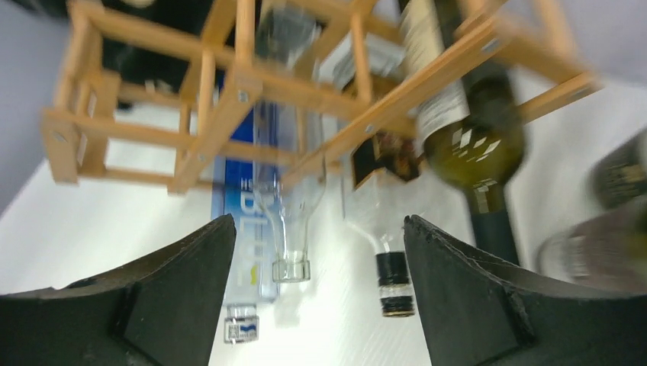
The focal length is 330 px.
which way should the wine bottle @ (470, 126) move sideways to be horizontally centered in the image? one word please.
Left

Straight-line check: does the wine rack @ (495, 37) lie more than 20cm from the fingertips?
Nope

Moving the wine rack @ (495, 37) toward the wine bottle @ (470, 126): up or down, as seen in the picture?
Down

